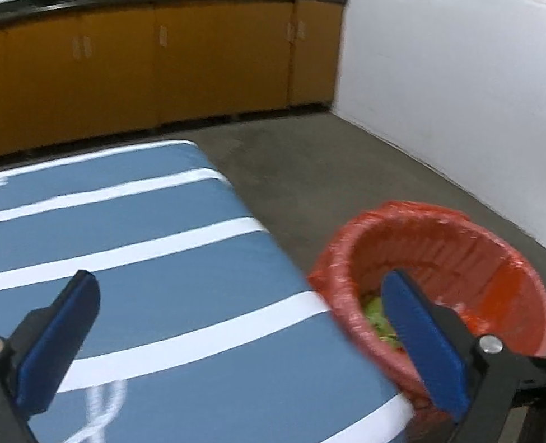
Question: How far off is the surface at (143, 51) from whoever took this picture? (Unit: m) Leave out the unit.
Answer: 1.43

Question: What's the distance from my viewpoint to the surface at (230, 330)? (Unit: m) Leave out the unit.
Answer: 0.27

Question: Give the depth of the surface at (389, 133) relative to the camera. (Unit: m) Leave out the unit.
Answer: 1.86

